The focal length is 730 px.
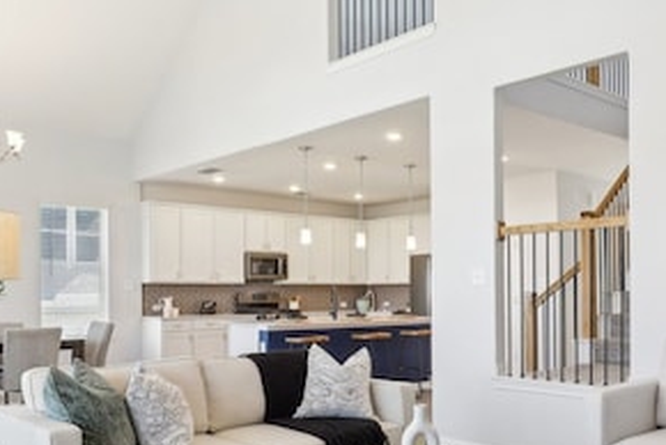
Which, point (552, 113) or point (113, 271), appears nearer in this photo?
point (552, 113)

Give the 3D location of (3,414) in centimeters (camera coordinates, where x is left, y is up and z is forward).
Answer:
(143, -83, 310)

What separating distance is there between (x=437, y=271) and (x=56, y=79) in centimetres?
510

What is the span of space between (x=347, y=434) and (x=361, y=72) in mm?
3420

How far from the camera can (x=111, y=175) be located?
30.4 feet

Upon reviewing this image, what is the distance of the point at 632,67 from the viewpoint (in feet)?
14.4

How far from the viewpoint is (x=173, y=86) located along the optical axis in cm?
870

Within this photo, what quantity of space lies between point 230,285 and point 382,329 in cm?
282

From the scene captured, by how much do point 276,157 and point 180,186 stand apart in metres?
2.30

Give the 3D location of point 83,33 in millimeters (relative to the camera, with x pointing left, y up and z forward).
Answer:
(2594, 1946, 7810)

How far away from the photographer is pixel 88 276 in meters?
8.95

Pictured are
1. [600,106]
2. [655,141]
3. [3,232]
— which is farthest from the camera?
[600,106]

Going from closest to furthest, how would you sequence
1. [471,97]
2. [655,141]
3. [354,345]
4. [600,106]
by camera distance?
1. [655,141]
2. [471,97]
3. [600,106]
4. [354,345]

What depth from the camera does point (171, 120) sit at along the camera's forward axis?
8.70 m

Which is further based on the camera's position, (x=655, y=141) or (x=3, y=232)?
(x=655, y=141)

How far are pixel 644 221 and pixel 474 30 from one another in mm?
1831

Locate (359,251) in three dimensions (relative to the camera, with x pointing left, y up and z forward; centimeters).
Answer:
(-40, -47, 1131)

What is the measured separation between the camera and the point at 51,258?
28.4 ft

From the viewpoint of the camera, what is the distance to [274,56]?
7155mm

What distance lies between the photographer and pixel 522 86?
5225mm

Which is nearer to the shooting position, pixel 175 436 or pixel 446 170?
pixel 175 436

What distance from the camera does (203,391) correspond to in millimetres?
3739

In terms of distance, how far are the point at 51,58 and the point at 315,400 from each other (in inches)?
222
